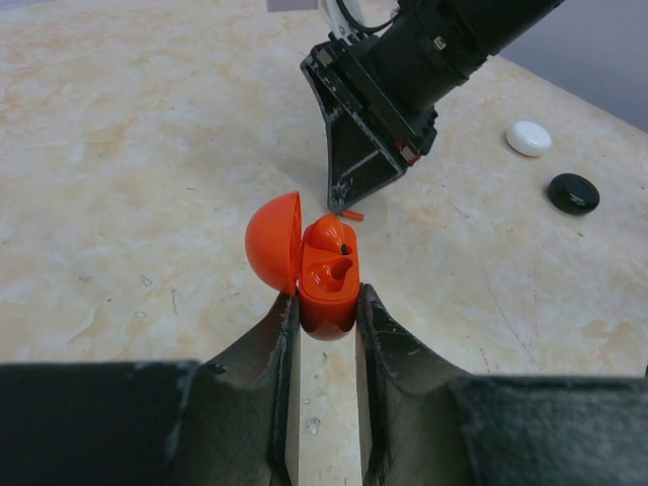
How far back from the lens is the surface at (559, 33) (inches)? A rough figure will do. approximately 23 inches
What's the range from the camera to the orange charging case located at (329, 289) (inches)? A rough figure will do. approximately 5 inches
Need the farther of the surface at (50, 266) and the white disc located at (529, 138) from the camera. the white disc located at (529, 138)
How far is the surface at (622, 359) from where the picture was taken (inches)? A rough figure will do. approximately 12 inches
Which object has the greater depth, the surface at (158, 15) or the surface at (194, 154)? the surface at (158, 15)
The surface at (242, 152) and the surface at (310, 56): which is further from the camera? the surface at (242, 152)
